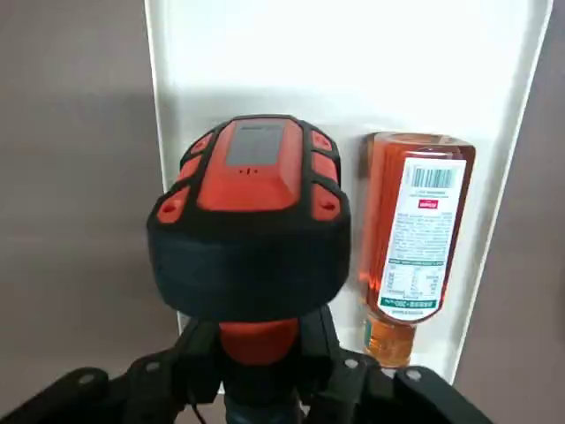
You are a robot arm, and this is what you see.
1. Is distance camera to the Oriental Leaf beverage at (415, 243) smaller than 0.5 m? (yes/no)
yes
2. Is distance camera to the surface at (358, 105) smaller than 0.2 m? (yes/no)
no
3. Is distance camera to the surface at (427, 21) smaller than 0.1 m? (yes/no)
no
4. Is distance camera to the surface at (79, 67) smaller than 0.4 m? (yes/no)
yes
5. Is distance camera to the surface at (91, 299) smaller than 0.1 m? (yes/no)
no
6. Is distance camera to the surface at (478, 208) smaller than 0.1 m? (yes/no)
no
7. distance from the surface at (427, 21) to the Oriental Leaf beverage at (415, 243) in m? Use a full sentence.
The distance of the surface at (427, 21) from the Oriental Leaf beverage at (415, 243) is about 0.151 m.
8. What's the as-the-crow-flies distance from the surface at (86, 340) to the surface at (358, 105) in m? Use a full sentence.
A straight line from the surface at (86, 340) to the surface at (358, 105) would be 0.347 m long.
